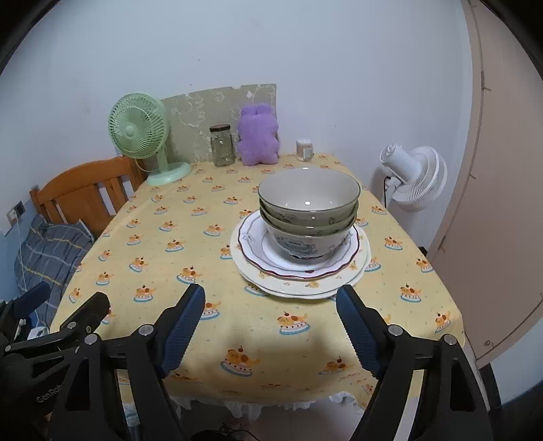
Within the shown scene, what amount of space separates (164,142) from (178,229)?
1.043 feet

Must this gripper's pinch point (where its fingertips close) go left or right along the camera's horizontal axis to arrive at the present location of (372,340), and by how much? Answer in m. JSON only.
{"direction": "right", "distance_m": 0.041}

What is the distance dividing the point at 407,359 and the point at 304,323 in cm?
19.8

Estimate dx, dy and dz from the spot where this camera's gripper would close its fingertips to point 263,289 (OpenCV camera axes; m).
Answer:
(-0.008, 0.032, 0.116)

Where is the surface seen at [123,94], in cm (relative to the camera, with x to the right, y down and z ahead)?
(-57.1, -53.9, 53.1)

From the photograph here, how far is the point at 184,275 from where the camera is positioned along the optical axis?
1.027 ft

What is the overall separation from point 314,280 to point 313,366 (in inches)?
4.10

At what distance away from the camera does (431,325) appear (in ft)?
0.679

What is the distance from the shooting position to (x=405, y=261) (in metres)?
0.309

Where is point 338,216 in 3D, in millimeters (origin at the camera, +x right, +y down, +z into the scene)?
(72, -16, 213)

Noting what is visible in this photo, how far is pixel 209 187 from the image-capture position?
0.562m

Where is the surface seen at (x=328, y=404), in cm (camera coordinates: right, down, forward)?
(15.6, 45.8, 39.8)

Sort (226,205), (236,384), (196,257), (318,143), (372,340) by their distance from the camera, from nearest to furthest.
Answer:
(372,340) < (236,384) < (196,257) < (226,205) < (318,143)

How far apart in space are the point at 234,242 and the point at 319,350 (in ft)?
0.625

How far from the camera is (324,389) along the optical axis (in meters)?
0.183

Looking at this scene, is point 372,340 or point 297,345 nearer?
point 372,340

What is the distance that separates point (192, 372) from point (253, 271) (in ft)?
0.490

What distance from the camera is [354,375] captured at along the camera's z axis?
18.7 centimetres

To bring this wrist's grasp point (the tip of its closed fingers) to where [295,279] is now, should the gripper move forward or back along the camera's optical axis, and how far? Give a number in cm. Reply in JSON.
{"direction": "forward", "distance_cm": 11.7}

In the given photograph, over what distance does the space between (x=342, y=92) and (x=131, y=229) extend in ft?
2.697

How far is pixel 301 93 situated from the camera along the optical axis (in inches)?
24.75

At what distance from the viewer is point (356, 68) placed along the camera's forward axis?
0.557m

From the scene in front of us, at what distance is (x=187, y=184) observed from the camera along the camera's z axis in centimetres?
58.7

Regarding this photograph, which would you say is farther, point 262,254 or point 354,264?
point 262,254

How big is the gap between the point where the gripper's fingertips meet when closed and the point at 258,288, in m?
0.168

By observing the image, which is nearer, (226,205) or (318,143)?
(226,205)

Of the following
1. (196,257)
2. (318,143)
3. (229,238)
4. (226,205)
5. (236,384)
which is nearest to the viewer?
(236,384)
